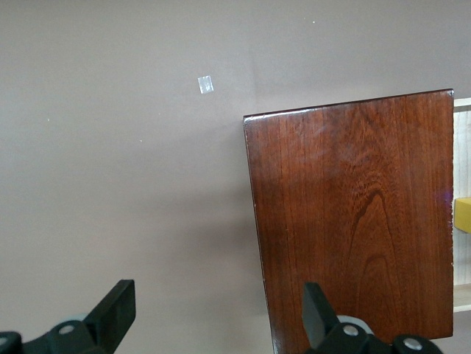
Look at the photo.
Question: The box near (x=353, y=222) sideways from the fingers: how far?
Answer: 16.0 cm to the right

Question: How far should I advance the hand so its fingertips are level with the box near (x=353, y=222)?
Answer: 20.5 cm

